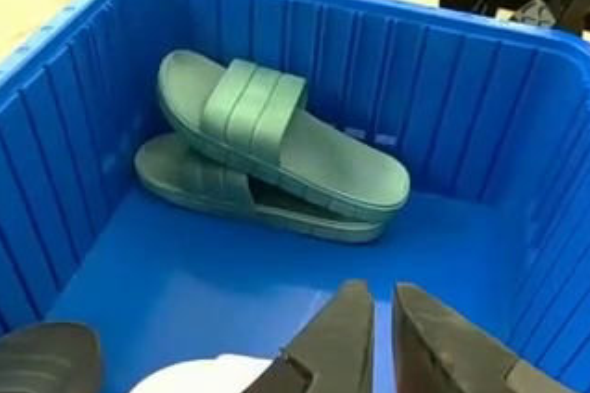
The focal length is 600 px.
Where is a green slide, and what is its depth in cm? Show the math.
Pixel: (234, 110)
Edges: (158, 77), (409, 185)
Size in the image = sqrt((409 - 158)**2 + (185 - 77)**2) = 273 px
True size ~ 25.1 cm
Depth = focal length * true size / size in the image = 600 * 25.1 / 273 = 55.2 cm
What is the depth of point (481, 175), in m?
0.614
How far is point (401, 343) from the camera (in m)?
0.093
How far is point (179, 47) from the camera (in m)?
0.588
